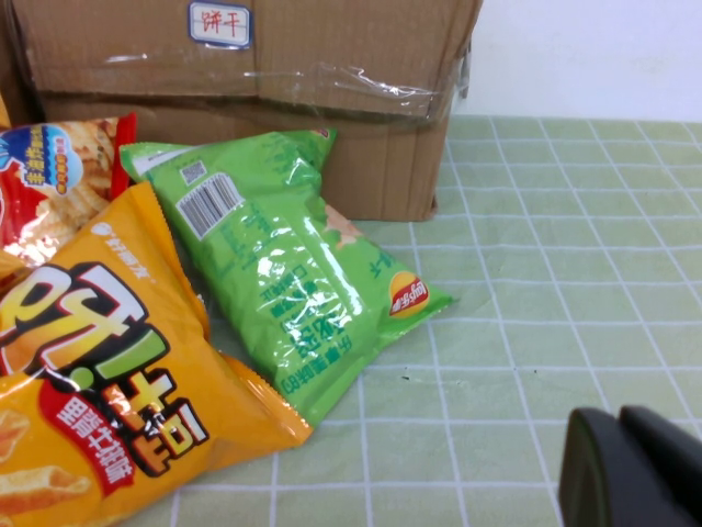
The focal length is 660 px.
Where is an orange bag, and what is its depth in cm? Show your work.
Location: (88, 363)
Edge pixels: (23, 280), (166, 492)
Size in pixels = sqrt((166 - 23)**2 + (492 - 280)**2) = 256 px
Physical size ~ 12.1 cm
Depth = focal length * physical size / size in pixels = 660 * 12.1 / 256 = 31.2 cm
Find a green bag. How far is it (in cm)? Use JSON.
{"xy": [286, 264], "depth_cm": 36.7}
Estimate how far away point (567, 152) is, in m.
0.607
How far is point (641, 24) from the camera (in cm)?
59.4
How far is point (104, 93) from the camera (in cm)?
43.1
